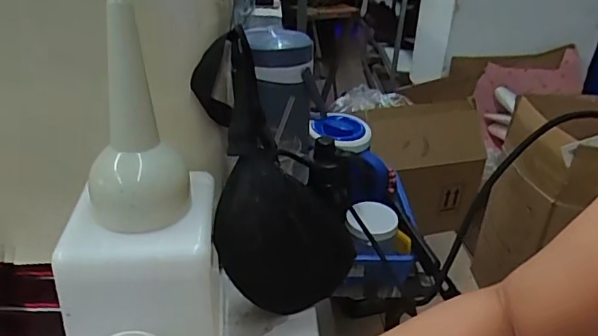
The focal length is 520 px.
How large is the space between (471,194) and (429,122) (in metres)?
0.262

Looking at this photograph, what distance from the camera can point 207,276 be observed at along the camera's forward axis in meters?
0.457

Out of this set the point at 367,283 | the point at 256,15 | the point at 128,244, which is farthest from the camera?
the point at 256,15

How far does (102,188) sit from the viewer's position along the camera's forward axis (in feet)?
1.531

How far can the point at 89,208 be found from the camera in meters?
0.471

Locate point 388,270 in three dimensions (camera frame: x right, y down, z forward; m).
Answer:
(0.169, 0.194, 0.977)

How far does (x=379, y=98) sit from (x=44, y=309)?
1114 mm

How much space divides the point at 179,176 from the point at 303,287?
192mm

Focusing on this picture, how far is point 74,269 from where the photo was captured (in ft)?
1.400

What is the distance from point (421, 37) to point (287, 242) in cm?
246.4

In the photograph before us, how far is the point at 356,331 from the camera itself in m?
1.682

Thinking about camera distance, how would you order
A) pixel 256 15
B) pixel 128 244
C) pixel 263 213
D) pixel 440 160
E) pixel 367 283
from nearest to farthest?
1. pixel 128 244
2. pixel 263 213
3. pixel 367 283
4. pixel 440 160
5. pixel 256 15

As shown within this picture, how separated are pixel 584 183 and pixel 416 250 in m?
0.684

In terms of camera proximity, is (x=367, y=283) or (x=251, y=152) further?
(x=367, y=283)

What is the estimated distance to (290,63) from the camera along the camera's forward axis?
73.6 cm

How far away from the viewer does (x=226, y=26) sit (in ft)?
1.915

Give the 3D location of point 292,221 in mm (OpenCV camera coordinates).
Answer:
(-6, 53, 509)

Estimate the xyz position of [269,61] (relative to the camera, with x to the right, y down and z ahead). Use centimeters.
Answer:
(-4.2, -15.1, 73.1)

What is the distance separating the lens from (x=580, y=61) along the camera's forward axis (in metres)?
2.229

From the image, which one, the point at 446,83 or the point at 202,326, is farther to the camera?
the point at 446,83

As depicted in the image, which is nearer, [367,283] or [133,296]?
[133,296]

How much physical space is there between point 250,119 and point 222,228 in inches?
5.88

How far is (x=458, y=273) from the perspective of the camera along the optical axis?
6.364 ft
